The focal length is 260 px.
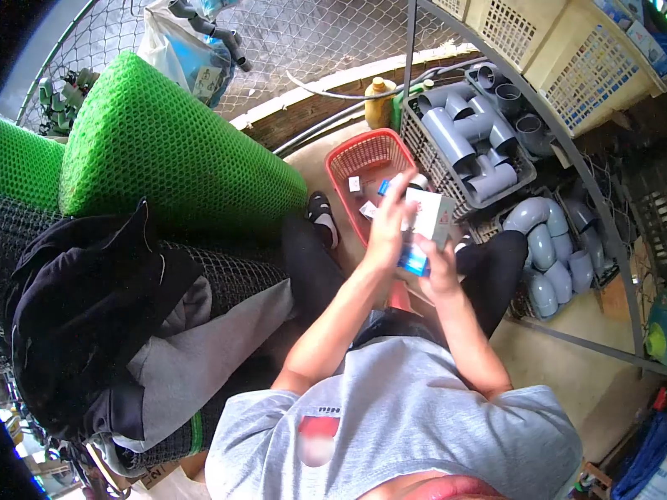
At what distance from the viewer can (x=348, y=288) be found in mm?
390

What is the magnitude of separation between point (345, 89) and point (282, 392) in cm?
123.4

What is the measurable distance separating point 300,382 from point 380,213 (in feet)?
0.933

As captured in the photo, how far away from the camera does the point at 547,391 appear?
238 mm

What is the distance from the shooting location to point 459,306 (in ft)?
1.193

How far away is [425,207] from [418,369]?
26.5 centimetres

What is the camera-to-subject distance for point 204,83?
2.021 feet

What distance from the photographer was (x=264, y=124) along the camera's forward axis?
44.74 inches

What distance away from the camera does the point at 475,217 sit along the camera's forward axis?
3.016ft

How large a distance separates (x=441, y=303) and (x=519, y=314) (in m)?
0.761

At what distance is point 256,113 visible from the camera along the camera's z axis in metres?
1.082

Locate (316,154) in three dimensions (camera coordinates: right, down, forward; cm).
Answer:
(-9.4, -47.9, 122.6)

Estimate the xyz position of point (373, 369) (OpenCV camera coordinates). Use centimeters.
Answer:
(5.4, 17.2, 33.7)

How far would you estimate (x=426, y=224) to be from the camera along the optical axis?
350 mm

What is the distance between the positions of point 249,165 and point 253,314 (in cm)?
49.5

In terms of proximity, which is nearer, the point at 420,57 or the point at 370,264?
the point at 370,264

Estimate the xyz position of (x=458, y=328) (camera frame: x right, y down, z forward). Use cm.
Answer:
(20.2, 12.9, 37.1)

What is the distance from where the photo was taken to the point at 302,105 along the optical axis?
43.24 inches

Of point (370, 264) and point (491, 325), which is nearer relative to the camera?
point (370, 264)

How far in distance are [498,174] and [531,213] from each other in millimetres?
190
